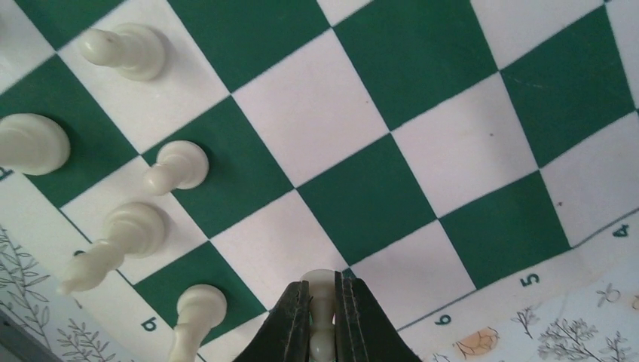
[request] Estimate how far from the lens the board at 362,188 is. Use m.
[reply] ~0.112 m
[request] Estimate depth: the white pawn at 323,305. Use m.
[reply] ~0.091 m
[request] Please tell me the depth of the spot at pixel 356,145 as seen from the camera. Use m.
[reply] ~0.108 m
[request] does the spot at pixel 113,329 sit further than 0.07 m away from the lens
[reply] yes
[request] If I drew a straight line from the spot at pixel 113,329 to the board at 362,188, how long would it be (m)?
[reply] ~0.113 m
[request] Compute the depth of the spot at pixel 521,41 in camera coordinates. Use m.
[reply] ~0.098 m
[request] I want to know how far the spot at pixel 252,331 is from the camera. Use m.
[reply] ~0.130 m
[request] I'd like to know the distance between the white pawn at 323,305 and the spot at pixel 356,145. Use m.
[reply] ~0.051 m
